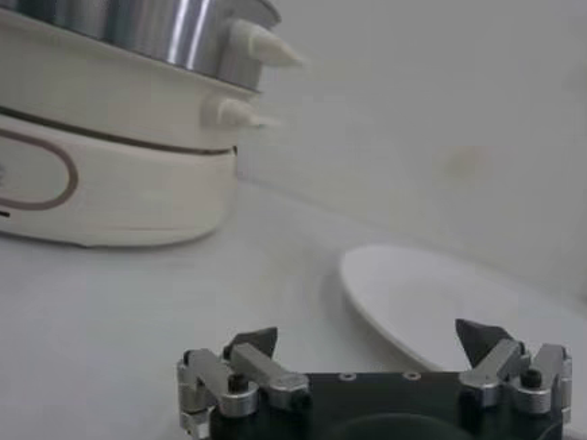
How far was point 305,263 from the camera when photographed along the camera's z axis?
46.4 cm

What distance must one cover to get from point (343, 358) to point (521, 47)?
0.573m

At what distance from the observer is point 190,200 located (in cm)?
39.2

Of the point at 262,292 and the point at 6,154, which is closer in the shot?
the point at 6,154

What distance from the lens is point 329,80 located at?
0.698m

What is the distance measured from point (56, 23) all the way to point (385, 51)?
1.622 ft

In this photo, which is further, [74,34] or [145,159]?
[145,159]

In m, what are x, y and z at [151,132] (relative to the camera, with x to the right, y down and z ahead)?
(-0.103, -0.064, 0.345)

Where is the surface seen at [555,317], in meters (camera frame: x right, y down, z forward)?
(0.303, 0.113, 0.478)

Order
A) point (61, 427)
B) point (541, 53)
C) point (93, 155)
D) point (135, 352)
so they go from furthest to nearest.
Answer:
point (541, 53) > point (93, 155) > point (135, 352) > point (61, 427)

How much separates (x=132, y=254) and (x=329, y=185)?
406mm

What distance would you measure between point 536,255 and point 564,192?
0.365 ft

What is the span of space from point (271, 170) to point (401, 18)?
309mm

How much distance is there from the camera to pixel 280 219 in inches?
23.22

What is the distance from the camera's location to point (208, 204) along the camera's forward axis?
0.417 meters

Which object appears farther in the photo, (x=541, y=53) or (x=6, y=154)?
(x=541, y=53)

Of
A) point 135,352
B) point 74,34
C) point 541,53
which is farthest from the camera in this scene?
point 541,53

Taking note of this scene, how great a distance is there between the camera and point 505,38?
63.7cm

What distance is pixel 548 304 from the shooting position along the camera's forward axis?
0.504m

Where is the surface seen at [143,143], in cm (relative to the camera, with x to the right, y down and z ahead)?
(-10.9, -5.6, 34.6)

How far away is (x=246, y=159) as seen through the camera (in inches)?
29.34

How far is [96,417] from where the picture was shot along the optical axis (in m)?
0.211

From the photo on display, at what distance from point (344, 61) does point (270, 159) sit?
7.64 inches
